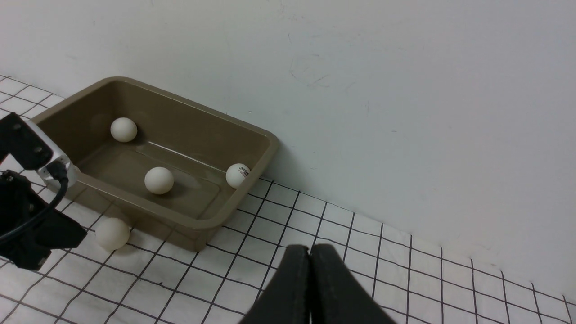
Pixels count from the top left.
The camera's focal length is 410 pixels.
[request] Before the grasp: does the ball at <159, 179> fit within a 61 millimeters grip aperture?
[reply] Yes
